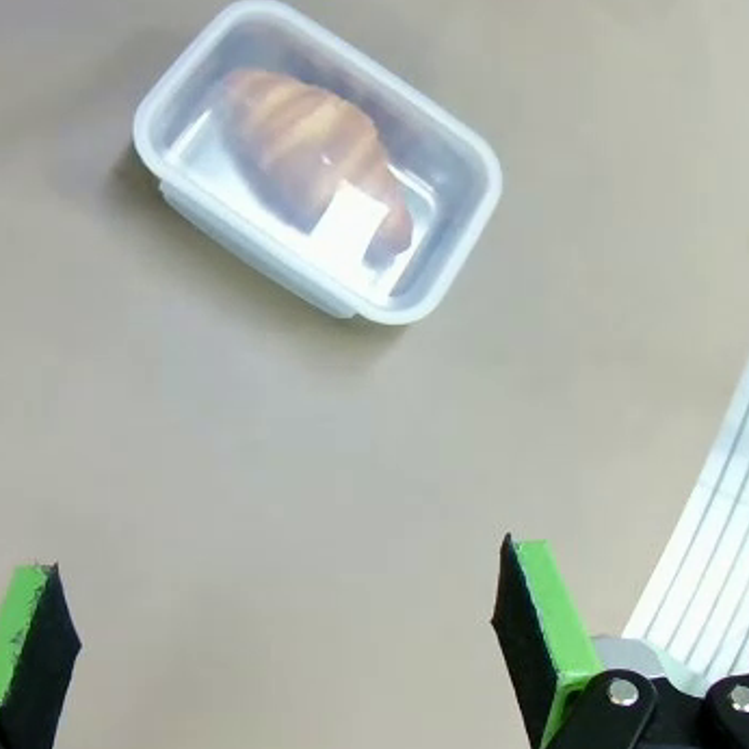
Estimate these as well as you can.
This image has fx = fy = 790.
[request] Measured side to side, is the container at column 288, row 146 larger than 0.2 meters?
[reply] no
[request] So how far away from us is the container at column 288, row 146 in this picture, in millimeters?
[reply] About 439 millimeters from the camera.
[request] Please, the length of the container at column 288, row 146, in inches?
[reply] 7.8 inches end to end.
